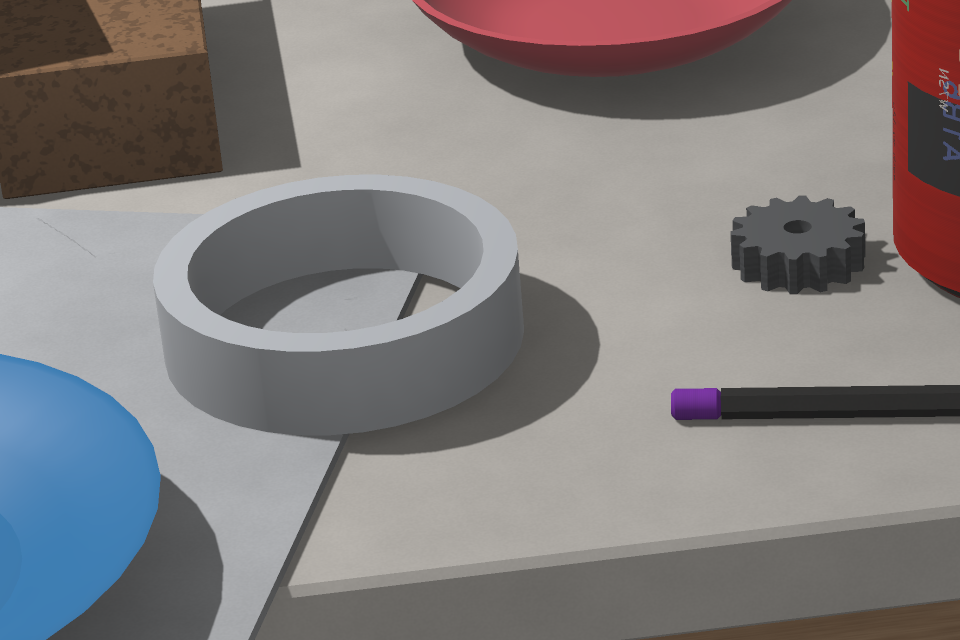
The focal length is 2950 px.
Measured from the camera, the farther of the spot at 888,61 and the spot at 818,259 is the spot at 888,61.
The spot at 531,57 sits 870 mm from the camera.
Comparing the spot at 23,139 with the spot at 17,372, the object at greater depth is the spot at 23,139.
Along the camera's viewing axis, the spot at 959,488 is 689 mm out.
